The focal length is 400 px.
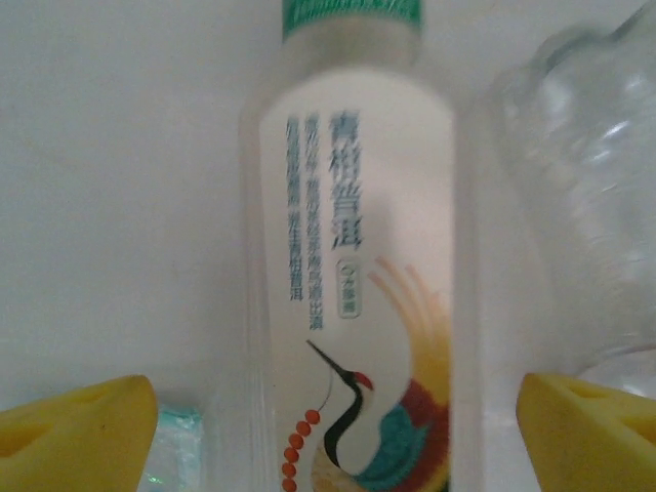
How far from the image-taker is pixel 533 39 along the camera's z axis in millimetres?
150

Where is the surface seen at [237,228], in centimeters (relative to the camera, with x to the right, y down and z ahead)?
(-3.4, -0.6, 15.1)

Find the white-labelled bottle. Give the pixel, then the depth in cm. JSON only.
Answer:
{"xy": [349, 257], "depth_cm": 8.1}

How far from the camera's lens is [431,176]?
0.267 feet

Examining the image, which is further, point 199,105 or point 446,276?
point 199,105

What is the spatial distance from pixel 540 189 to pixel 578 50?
5.4 centimetres

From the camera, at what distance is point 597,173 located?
0.505 feet

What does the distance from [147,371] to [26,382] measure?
0.05 m

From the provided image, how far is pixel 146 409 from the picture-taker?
0.295 ft

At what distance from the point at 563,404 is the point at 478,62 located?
123mm

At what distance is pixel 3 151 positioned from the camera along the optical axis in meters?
0.15

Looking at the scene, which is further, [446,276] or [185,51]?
[185,51]

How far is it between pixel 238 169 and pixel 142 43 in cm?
5.7

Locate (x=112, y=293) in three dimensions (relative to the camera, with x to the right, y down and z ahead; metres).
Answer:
(-0.081, 0.018, 0.151)

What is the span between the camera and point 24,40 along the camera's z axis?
0.469 ft

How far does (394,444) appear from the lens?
0.08 m

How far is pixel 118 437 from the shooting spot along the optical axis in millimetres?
79
